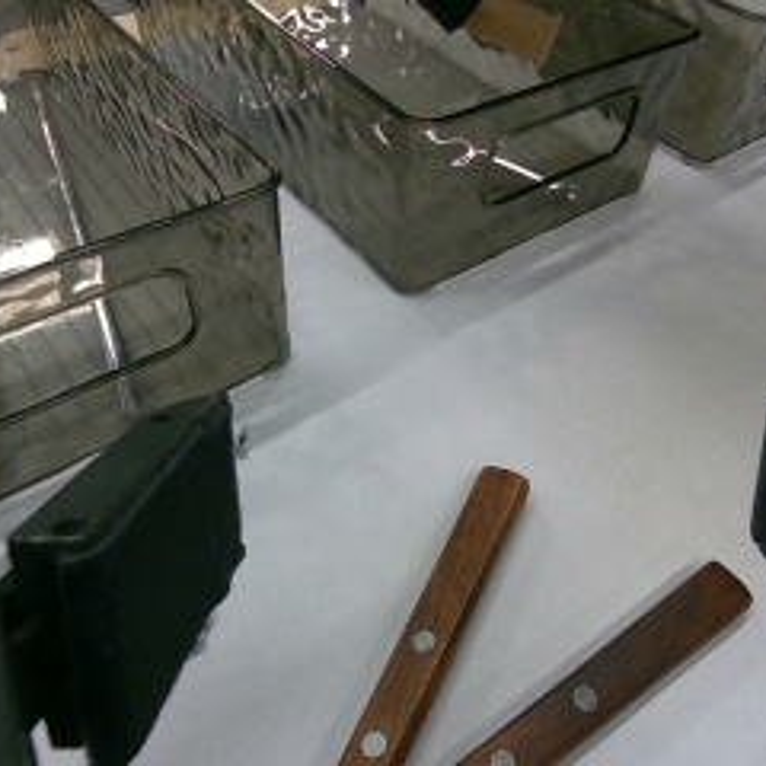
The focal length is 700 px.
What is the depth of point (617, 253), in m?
0.308
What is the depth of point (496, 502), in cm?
20.9
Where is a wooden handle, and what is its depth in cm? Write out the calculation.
Pixel: (422, 655)
Opposite edges: (415, 611), (461, 634)
Span in the image = √((461 - 415)² + (634 - 611)²) = 51 px
True span ≈ 1.4 cm
Depth = focal length · true span / span in the image = 700 · 1.4 / 51 = 19.2 cm
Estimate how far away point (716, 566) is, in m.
0.202
